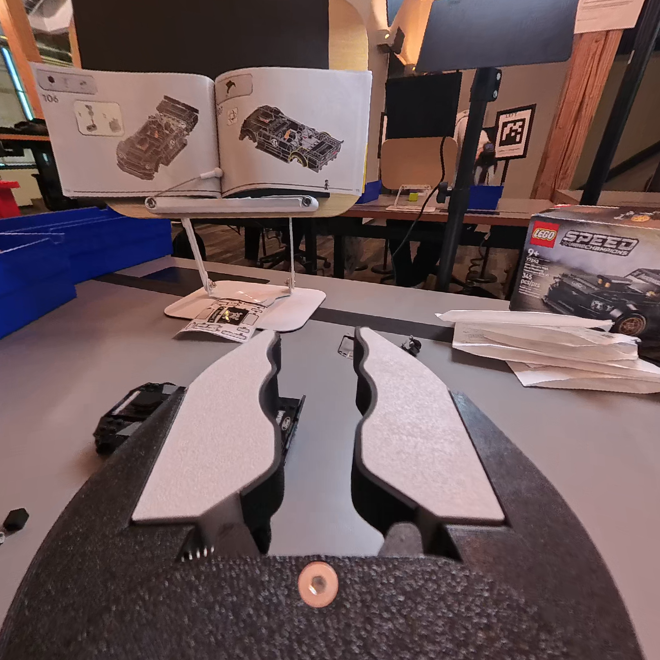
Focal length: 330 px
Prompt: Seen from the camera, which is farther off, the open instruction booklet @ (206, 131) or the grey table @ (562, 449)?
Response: the open instruction booklet

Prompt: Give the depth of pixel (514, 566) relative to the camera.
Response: ~5.3 centimeters

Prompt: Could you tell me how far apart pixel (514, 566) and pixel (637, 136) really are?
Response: ~665.1 centimeters

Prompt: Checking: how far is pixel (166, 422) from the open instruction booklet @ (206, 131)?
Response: ~42.0 centimeters

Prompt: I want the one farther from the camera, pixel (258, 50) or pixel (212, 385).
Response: pixel (258, 50)

